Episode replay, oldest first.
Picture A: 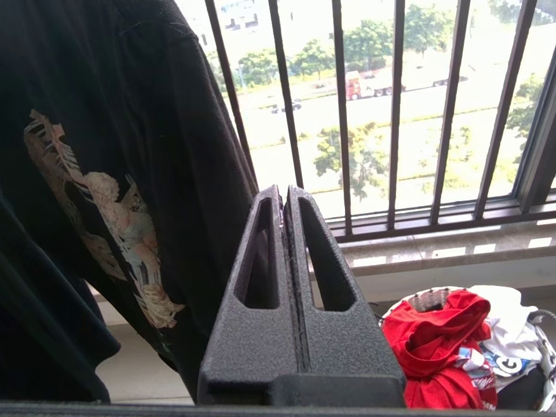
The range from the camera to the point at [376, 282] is 123 cm.
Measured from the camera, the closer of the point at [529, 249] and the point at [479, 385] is the point at [479, 385].
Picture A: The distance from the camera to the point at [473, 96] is 95 cm.
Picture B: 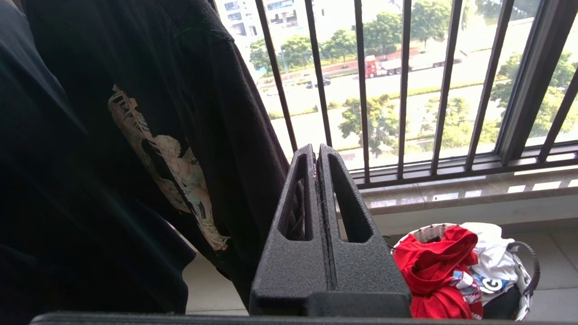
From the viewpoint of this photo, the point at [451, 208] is 113 cm away.
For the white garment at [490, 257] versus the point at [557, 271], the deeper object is the point at [557, 271].
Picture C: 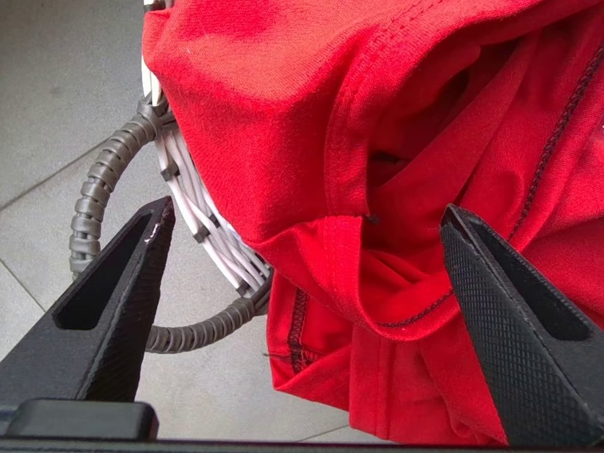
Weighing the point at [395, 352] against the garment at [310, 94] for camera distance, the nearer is the garment at [310, 94].
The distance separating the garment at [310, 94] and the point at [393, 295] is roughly 8 cm.
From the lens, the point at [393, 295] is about 16 cm away.
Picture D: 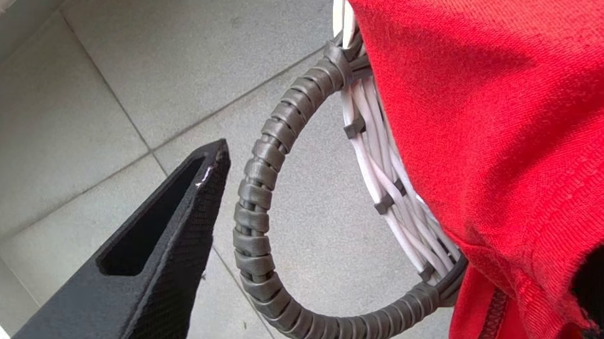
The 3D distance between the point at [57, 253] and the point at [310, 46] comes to 75 cm.
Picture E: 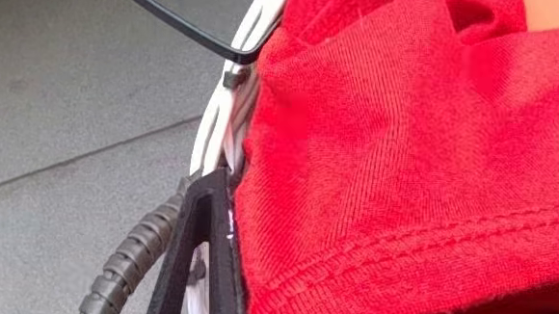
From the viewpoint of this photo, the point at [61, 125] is 59 cm away.
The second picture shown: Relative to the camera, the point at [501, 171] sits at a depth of 111 cm.
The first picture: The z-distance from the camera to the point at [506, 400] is 81 cm.
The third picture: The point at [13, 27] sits 49 cm from the camera.
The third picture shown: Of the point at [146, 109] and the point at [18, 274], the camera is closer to the point at [146, 109].
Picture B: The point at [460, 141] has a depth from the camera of 109 cm.
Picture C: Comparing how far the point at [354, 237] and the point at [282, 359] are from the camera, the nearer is the point at [354, 237].
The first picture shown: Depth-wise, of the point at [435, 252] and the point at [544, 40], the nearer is the point at [544, 40].
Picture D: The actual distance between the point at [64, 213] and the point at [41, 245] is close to 14 cm.
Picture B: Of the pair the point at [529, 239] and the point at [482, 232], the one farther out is the point at [529, 239].
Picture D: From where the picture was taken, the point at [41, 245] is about 96 cm away.
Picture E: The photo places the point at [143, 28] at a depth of 57 cm.
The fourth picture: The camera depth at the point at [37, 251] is 98 cm.
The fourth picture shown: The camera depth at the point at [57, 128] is 78 cm.
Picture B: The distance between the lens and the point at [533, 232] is 120 cm.
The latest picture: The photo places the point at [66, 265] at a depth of 61 cm.
